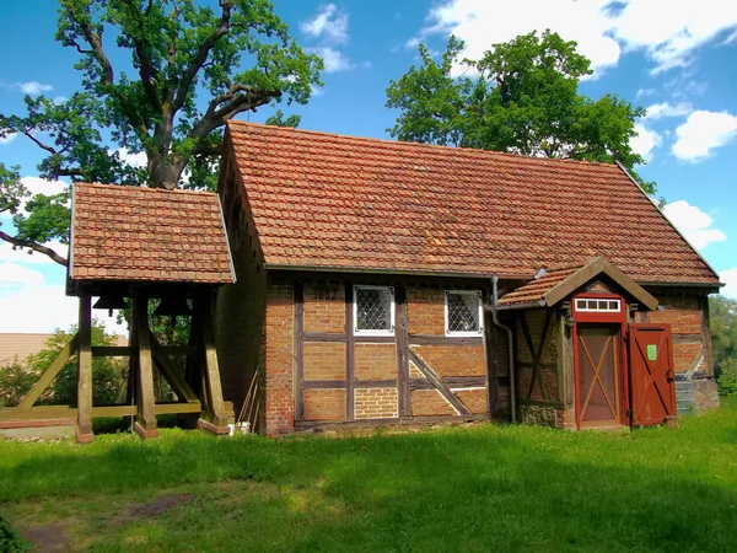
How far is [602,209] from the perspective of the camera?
17.3m

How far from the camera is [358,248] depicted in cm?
1282

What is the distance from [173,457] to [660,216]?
14.3 m

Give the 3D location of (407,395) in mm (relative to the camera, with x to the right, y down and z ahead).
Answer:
(770, 2359, 12906)

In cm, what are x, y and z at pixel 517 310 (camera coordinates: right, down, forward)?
(310, 70, 1348)

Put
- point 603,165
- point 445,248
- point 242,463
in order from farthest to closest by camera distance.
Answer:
point 603,165
point 445,248
point 242,463

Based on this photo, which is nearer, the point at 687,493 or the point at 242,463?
the point at 687,493

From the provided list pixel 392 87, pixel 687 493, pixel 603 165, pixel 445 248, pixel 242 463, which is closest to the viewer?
pixel 687 493

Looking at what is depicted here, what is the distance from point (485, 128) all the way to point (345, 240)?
18729 mm

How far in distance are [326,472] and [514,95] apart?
2725cm

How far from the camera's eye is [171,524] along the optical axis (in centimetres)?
678

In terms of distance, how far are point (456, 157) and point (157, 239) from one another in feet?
28.5

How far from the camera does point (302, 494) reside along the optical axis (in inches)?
313

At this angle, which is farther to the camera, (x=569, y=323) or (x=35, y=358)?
(x=35, y=358)

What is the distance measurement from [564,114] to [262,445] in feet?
75.3

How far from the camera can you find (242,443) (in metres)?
10.8

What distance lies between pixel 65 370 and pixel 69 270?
9.06 meters

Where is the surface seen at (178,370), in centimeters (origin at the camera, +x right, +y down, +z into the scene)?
(-378, 187, 1292)

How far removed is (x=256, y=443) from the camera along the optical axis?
429 inches

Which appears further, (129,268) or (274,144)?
(274,144)

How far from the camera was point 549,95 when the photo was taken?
2877 centimetres

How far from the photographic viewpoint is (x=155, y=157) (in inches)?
906

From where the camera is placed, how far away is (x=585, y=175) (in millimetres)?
18797
